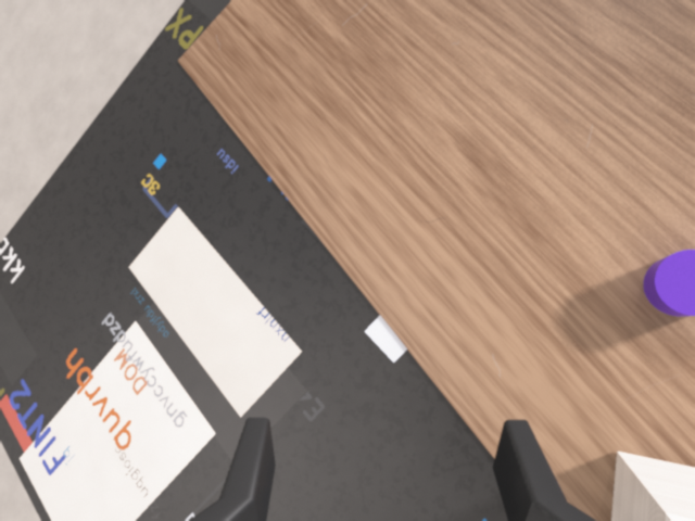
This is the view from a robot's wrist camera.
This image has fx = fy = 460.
| the cylinder at [672, 283] side relative to gripper (left/right) | right |
| the point at [670, 172] lateral side relative to the gripper | right |
| gripper advance needed to reach the cylinder at [672, 283] | 4.0 inches |
| lateral move to align with the point at [639, 437] | 5.5 inches to the right |
| distance camera to the point at [146, 279] | 14.5 inches |
